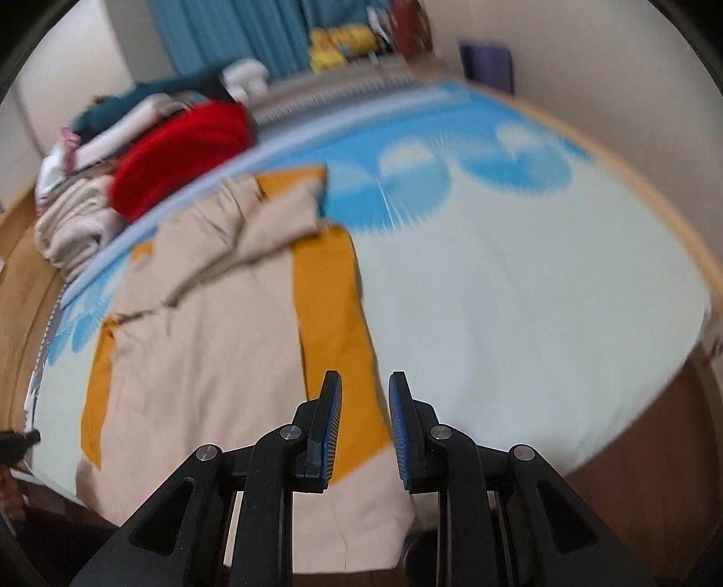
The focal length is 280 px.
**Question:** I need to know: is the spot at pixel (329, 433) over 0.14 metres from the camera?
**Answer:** No

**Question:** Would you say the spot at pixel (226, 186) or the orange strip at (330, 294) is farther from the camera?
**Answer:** In terms of distance to the camera, between the spot at pixel (226, 186) and the orange strip at (330, 294) the larger belongs to the spot at pixel (226, 186).

